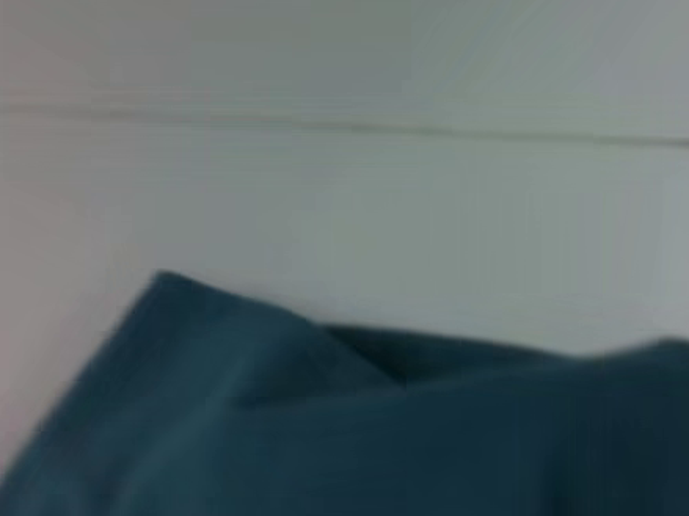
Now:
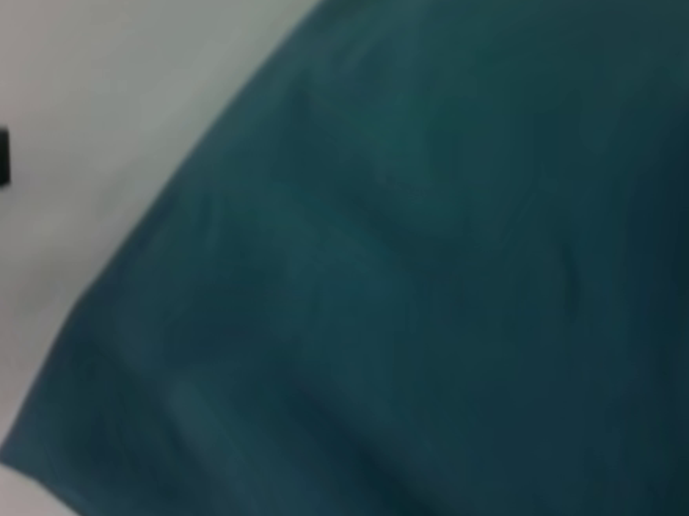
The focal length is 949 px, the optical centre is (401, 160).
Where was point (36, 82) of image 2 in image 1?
out of view
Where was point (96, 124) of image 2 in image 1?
out of view
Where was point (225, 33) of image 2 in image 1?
out of view
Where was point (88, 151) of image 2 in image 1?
out of view
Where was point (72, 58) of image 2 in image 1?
out of view
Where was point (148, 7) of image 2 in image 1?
out of view
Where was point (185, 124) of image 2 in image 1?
out of view
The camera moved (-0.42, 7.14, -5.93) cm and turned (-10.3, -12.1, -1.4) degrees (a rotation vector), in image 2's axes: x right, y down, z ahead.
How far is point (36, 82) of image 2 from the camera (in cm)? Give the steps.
Match in image 1: out of view, so can't triangulate
Depth ≈ 49.2 cm
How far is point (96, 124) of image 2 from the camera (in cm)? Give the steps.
Match in image 1: out of view, so can't triangulate
Depth ≈ 44.0 cm
